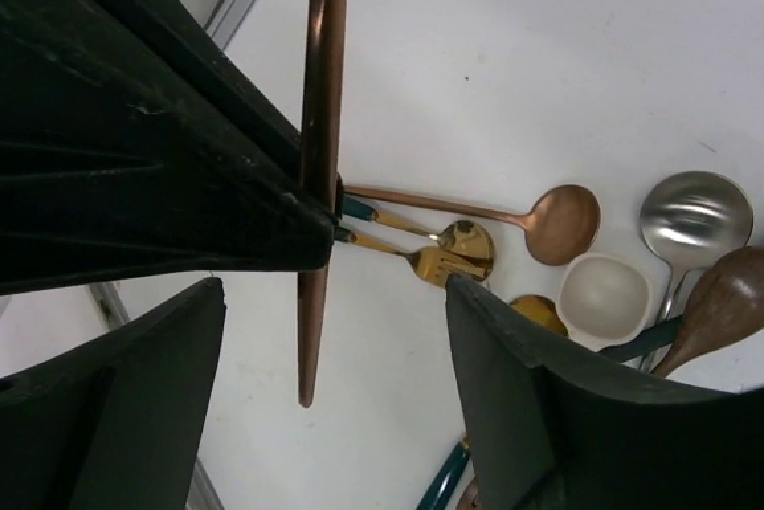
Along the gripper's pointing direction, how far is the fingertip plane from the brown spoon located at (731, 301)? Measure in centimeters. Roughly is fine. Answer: 4 centimeters.
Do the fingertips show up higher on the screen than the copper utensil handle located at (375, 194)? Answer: No.
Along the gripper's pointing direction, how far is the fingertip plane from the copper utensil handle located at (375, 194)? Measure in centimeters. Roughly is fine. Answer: 18 centimeters.
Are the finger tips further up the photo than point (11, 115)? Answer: No.
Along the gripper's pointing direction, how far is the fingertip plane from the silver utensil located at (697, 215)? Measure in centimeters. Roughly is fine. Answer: 8 centimeters.
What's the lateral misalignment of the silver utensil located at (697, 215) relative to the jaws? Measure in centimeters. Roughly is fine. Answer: 17 centimeters to the right.
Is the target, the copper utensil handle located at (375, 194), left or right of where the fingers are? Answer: Right.
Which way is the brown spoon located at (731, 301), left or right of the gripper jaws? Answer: Right.
